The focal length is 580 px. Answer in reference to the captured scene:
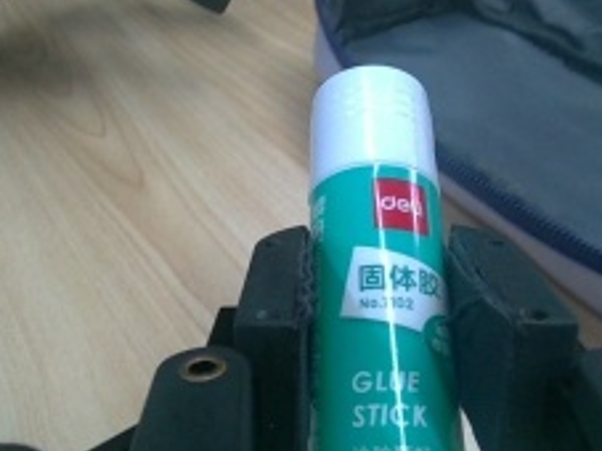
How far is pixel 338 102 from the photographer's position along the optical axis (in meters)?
0.126

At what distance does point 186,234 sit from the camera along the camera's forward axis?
214 mm

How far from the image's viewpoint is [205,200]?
0.738 ft

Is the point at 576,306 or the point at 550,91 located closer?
the point at 576,306

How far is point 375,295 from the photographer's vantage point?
0.088 m

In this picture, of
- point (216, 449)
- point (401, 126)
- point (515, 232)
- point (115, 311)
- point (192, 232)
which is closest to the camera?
point (216, 449)

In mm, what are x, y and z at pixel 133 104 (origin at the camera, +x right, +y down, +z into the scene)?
(-76, -55, 270)

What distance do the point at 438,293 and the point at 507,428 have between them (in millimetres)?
24

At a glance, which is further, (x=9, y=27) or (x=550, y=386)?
(x=9, y=27)

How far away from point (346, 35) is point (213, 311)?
138mm

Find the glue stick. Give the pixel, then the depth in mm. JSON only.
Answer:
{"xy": [383, 322], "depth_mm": 85}

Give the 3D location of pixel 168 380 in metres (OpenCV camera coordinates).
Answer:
(-0.016, 0.018, 0.069)

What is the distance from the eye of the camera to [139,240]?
21.5 cm

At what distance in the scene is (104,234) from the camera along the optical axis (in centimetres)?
21.8

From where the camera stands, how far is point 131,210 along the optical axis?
0.739 ft

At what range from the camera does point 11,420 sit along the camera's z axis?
174 millimetres

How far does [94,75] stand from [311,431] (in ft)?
0.827

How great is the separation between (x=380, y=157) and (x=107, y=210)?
0.150 metres
